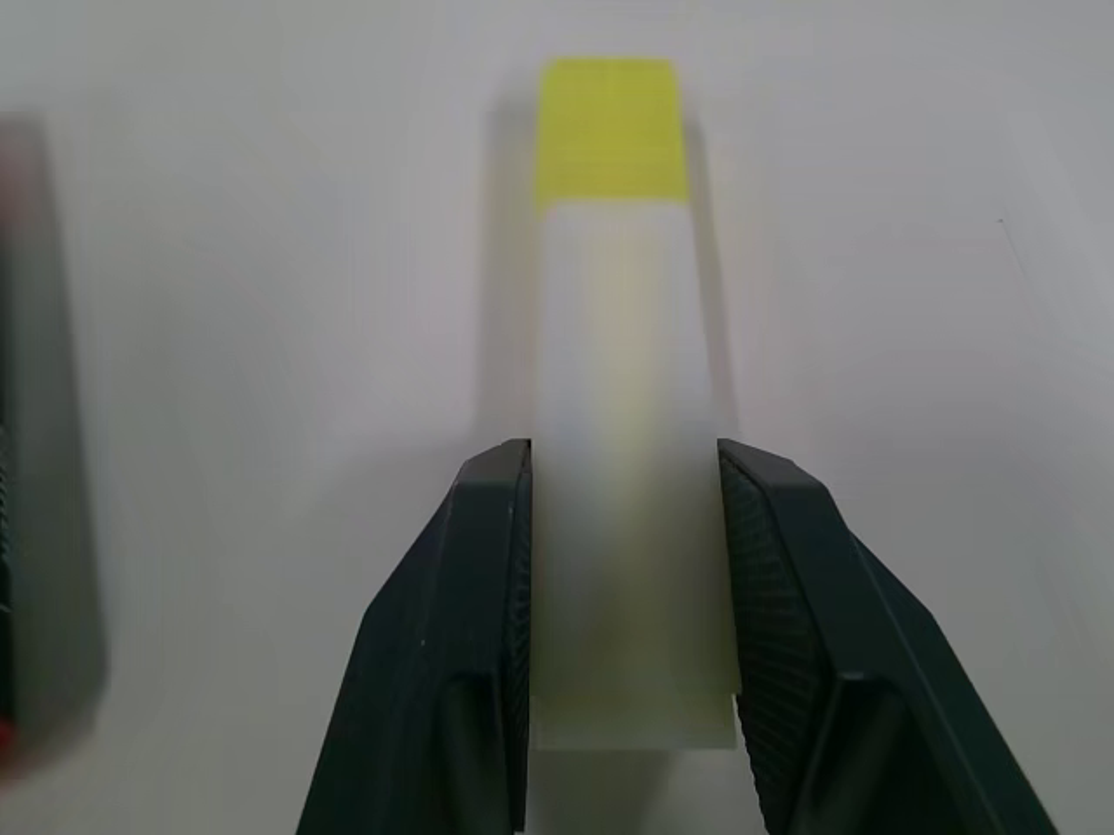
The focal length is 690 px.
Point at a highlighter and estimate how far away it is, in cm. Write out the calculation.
Pixel: (620, 350)
Edges: (535, 404), (714, 404)
Apparent size = 714 - 535 = 179 px
Real size ≈ 2.4 cm
Depth = focal length · real size / apparent size = 690 · 2.4 / 179 = 9.3 cm
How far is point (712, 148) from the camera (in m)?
0.131
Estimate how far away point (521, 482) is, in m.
0.079
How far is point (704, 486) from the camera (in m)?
0.086
